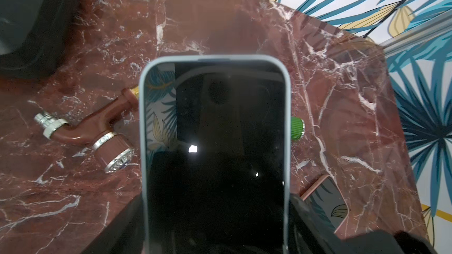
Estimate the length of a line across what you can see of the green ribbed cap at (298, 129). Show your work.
Actual span ≈ 3.6 cm
Edge pixels: (298, 117), (298, 139)
Apparent span = 139 - 117 = 22 px
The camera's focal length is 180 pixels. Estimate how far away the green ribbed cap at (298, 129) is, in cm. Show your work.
Depth = focal length * actual span / apparent span = 180 * 3.6 / 22 = 29.5 cm
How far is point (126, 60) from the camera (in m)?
0.26
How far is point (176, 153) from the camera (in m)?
0.09
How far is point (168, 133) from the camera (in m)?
0.09
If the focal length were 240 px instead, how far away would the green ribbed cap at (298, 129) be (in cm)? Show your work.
Depth = focal length * actual span / apparent span = 240 * 3.6 / 22 = 39.3 cm
